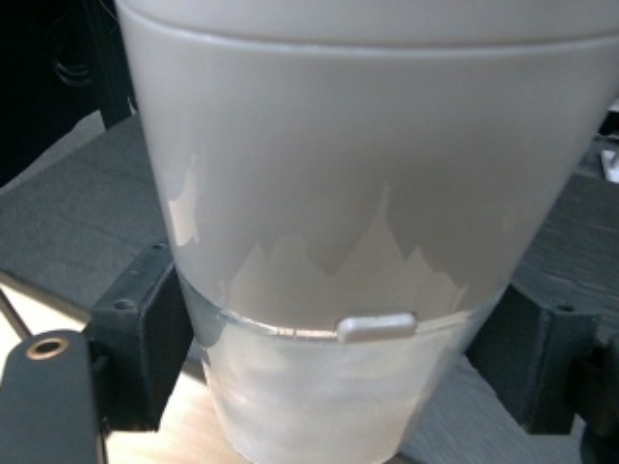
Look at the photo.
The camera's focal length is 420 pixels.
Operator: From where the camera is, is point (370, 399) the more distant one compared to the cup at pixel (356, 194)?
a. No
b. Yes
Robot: b. Yes
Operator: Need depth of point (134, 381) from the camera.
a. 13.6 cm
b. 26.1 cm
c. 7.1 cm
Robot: c. 7.1 cm
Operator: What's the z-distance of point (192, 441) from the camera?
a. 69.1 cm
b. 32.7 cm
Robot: b. 32.7 cm
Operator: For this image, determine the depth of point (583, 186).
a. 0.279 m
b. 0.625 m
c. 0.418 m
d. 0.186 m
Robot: a. 0.279 m
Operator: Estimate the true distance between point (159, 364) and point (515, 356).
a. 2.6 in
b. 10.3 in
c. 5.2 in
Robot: a. 2.6 in
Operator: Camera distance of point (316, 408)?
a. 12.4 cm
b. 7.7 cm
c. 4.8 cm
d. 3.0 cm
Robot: b. 7.7 cm
